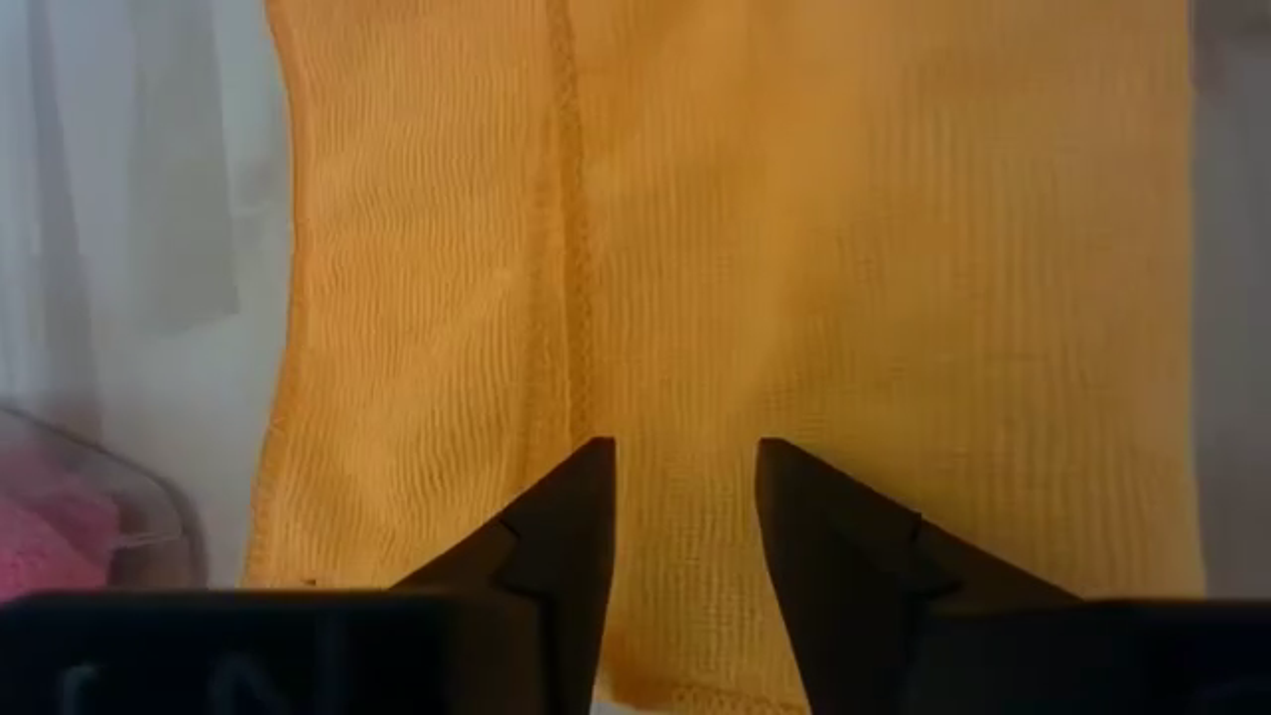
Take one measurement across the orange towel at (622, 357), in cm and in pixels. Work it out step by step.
True size ≈ 18.7 cm
Edges: (286, 357), (1188, 357)
Size in the image = 1188 − 286 = 902 px
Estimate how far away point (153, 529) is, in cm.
18.6
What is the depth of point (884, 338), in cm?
10.9
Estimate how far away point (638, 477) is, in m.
0.127
